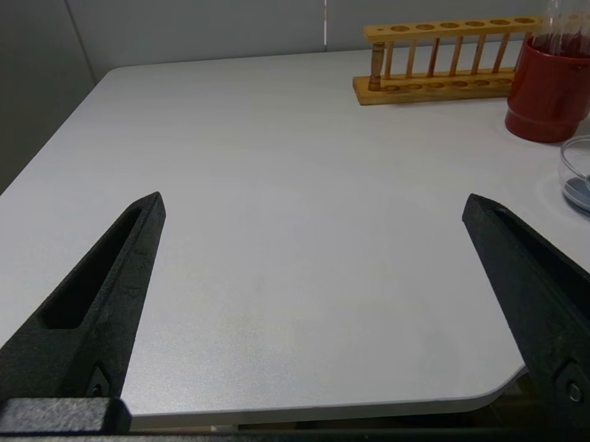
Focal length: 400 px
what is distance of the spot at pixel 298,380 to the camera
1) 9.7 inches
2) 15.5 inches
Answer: 1
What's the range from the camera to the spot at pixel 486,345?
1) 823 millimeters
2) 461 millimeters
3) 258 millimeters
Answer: 3
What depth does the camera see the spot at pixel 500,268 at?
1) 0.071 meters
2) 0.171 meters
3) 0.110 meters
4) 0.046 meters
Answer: 3
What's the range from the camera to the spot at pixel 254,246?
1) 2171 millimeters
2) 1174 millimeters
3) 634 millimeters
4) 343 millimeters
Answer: 4
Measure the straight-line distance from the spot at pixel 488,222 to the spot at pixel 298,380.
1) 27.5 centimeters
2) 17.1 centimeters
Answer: 2
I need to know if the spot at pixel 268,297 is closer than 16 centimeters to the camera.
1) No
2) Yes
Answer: 1
